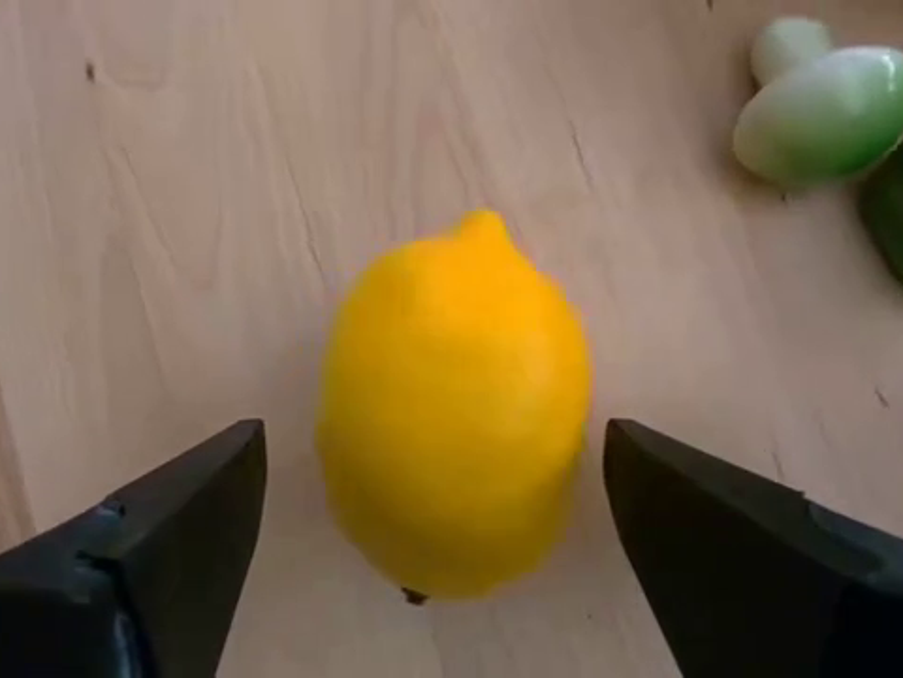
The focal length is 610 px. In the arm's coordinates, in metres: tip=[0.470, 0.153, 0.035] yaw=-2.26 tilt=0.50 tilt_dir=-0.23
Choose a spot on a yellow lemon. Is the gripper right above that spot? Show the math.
Yellow lemon: at (454, 403)
Spot straight below the gripper: (443, 445)
Gap right in the image ≈ 0.003 m
Gap up in the image ≈ 0.007 m
Image right, in the arm's axes = (cos(yaw), sin(yaw)) = (cos(-2.26), sin(-2.26)) = (-0.636, -0.772)
Image up, in the arm's axes = (-sin(yaw), cos(yaw)) = (0.772, -0.636)
Move = gap right * image right + gap up * image up = 0.003 * (-0.636, -0.772) + 0.007 * (0.772, -0.636) = (0.003, -0.007) m
Target = tip + move = (0.470, 0.153) + (0.003, -0.007) = (0.473, 0.146) m
Distance to move = sqrt(0.003^2 + (-0.007)^2) = 0.008 m
Lined up (within 0.02 m)? 0.008 < 0.02, so yes
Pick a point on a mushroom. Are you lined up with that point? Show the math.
Mushroom: at (830, 112)
Spot straight below the gripper: (443, 445)
Gap right in the image ≈ 0.069 m
Gap up in the image ≈ 0.059 m
Image right, in the arm's axes = (cos(yaw), sin(yaw)) = (cos(-2.26), sin(-2.26)) = (-0.636, -0.772)
Image up, in the arm's axes = (-sin(yaw), cos(yaw)) = (0.772, -0.636)
Move = gap right * image right + gap up * image up = 0.069 * (-0.636, -0.772) + 0.059 * (0.772, -0.636) = (0.002, -0.091) m
Target = tip + move = (0.470, 0.153) + (0.002, -0.091) = (0.472, 0.062) m
Distance to move = sqrt(0.002^2 + (-0.091)^2) = 0.091 m
Lined up (within 0.02 m)? 0.091 >= 0.02, so no
